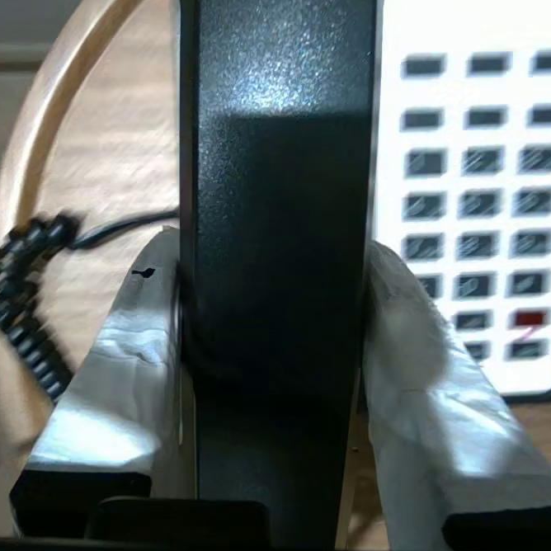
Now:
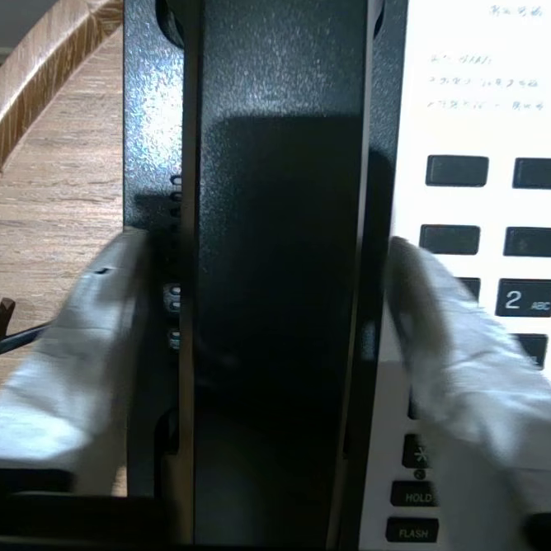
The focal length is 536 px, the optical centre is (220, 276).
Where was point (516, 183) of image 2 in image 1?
[467, 73]
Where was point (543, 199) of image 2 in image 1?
[492, 80]
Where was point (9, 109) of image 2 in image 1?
[74, 56]
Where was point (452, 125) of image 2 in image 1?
[421, 30]
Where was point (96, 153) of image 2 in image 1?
[146, 88]
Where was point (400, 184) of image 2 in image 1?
[386, 77]
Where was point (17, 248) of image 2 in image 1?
[86, 169]
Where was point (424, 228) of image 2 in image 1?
[406, 108]
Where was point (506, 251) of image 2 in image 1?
[468, 121]
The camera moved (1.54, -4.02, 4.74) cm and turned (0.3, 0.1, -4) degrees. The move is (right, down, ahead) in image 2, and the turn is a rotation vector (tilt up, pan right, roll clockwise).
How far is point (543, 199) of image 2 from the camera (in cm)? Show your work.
Same point in image 1: (492, 80)
Lens distortion: small
Corrected for the turn = (492, 80) rotated by (-0.3, -0.1, 4) degrees = (503, 103)
Shift in y = 103 - 199 = -96 px
Pixels from centre = 103 - 276 = -173 px
Depth = (focal length · move down - pixels from centre · move ahead) / shift = (536 · (-4.02) - (-173) · 4.74) / (-96) = (-2154.72 - (-820.02)) / (-96) = -1334.7 / (-96) = 13.9 cm
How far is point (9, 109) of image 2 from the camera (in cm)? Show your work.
Same point in image 1: (74, 56)
Lens distortion: small
Corrected for the turn = (74, 56) rotated by (-0.3, -0.1, 4) degrees = (89, 50)
Shift in x = 89 - 9 = 80 px
Pixels from centre = 89 - 220 = -131 px
Depth = (focal length · move right - pixels from centre · move ahead) / shift = (536 · 1.54 - (-131) · 4.74) / 80 = (825.44 - (-620.94)) / 80 = 1446.38 / 80 = 18.1 cm
